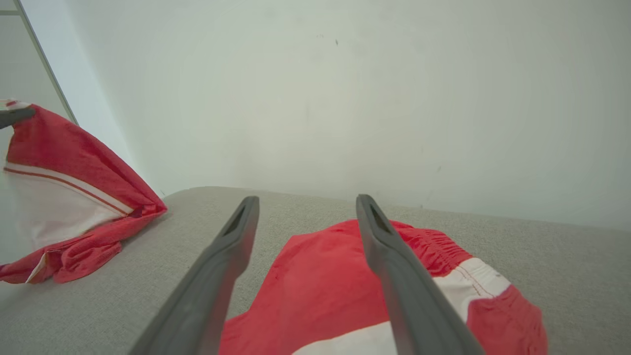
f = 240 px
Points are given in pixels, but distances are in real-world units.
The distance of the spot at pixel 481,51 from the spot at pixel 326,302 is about 0.426 meters.
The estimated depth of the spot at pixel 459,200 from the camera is 0.459 meters.
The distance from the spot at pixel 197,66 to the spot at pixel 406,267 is 0.733 meters.
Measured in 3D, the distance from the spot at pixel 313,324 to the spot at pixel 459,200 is 0.437 meters.
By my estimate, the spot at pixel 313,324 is 0.123 meters from the camera.
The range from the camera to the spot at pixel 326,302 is 0.131 meters.
